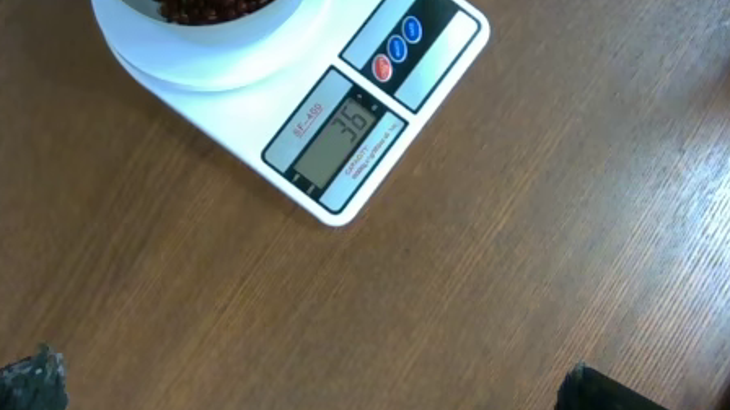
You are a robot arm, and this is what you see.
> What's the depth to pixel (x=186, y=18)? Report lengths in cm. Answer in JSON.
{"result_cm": 27.7}
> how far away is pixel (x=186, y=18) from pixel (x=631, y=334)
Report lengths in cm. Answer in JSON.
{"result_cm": 29.8}
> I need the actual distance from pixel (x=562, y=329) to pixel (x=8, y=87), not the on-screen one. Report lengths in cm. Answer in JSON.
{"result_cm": 37.0}
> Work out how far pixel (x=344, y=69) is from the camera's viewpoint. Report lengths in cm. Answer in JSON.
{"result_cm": 30.3}
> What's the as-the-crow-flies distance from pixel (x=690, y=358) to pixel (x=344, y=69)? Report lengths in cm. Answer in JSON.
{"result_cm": 24.8}
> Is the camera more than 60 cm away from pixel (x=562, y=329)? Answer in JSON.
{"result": false}
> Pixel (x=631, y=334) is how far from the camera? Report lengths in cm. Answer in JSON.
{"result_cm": 30.3}
